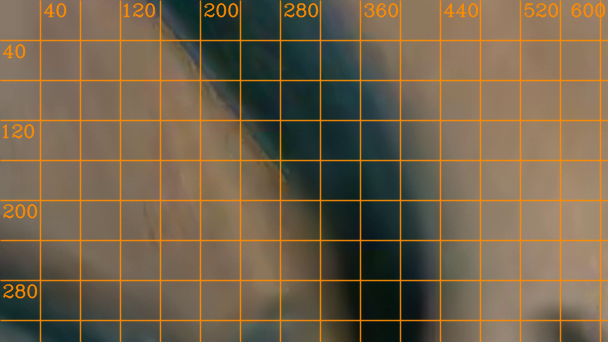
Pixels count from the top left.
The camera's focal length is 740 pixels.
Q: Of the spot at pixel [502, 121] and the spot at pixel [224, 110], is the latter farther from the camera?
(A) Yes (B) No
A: A
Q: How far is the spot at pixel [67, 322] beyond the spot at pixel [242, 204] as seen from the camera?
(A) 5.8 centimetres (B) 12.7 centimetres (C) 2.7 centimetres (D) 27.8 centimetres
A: A
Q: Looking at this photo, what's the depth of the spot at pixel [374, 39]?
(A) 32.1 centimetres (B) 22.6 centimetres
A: A
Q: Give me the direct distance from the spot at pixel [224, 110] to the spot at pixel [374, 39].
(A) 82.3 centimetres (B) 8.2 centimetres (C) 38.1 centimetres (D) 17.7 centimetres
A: B
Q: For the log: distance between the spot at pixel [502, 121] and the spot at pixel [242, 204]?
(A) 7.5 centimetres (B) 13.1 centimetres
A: B
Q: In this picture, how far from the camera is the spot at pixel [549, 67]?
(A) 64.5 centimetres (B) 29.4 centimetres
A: B
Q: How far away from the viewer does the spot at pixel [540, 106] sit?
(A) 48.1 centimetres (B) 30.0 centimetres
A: B
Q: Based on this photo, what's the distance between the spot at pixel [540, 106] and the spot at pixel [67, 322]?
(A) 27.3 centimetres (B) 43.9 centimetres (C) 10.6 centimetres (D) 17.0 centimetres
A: A
